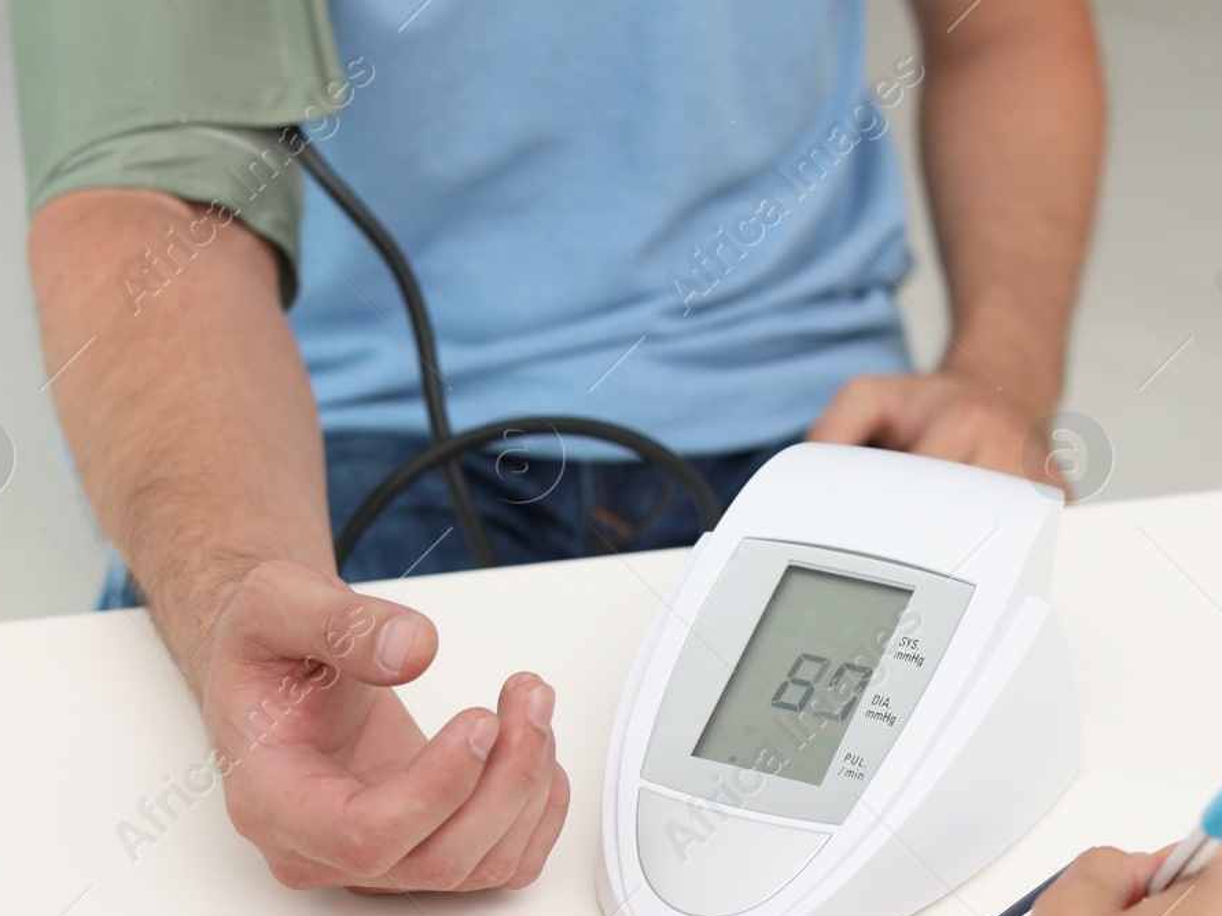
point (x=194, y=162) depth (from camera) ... 921 millimetres
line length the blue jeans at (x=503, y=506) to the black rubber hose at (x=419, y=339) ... 75 millimetres
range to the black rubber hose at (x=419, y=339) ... 965 millimetres
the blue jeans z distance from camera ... 1005 millimetres
